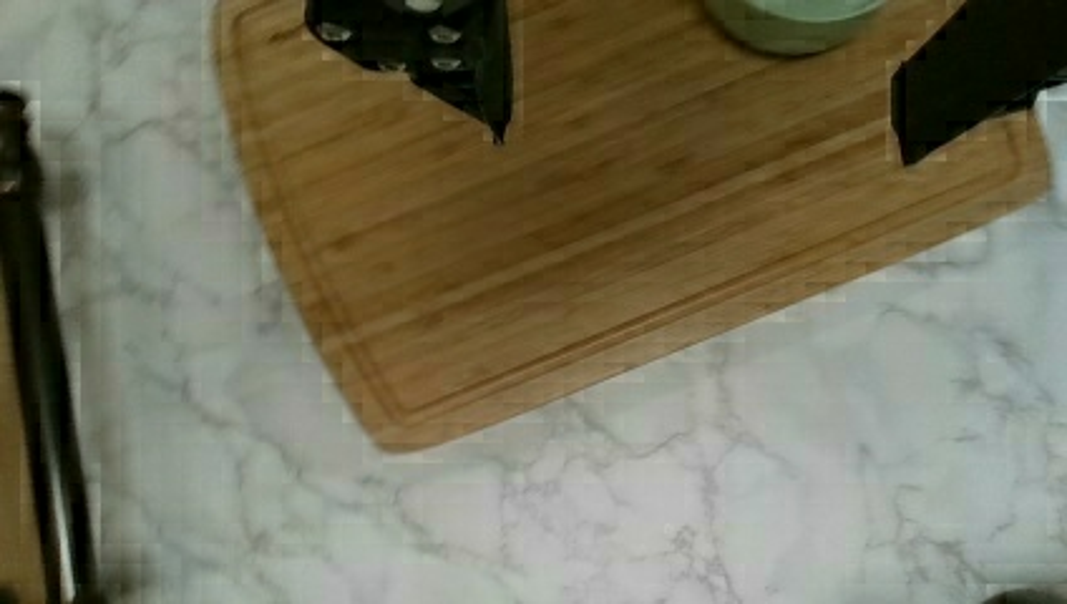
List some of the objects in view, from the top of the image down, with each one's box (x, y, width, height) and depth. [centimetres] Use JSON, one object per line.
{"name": "wooden cutting board", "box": [216, 0, 833, 450], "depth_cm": 42.8}
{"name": "wooden cutting board", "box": [0, 287, 45, 317], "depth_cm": 38.8}

